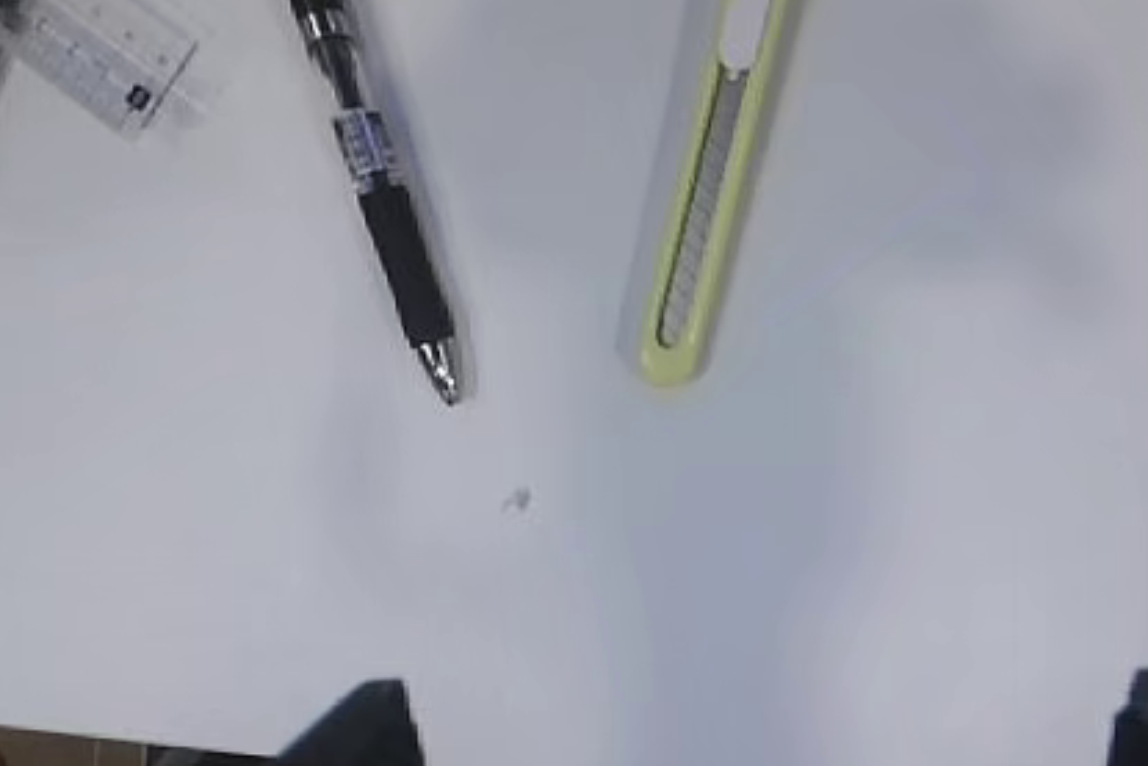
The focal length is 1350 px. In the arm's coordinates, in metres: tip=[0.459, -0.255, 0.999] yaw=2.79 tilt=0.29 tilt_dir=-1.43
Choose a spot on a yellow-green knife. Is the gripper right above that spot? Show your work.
Yellow-green knife: pixel (723, 150)
Spot straight below the gripper: (858, 386)
Gap right in the image ~ -0.032 m
Gap up in the image ~ 0.055 m
Image right, in the arm's axes = (cos(yaw), sin(yaw)) = (cos(2.79), sin(2.79)) = (-0.939, 0.344)
Image up, in the arm's axes = (-sin(yaw), cos(yaw)) = (-0.344, -0.939)
Move = gap right * image right + gap up * image up = -0.032 * (-0.939, 0.344) + 0.055 * (-0.344, -0.939) = (0.011, -0.063) m
Target = tip + move = (0.459, -0.255) + (0.011, -0.063) = (0.470, -0.318) m
Length of the move = sqrt(0.011**2 + (-0.063)**2) = 0.064 m
Lined up (within 0.02 m)? 0.064 >= 0.02, so no
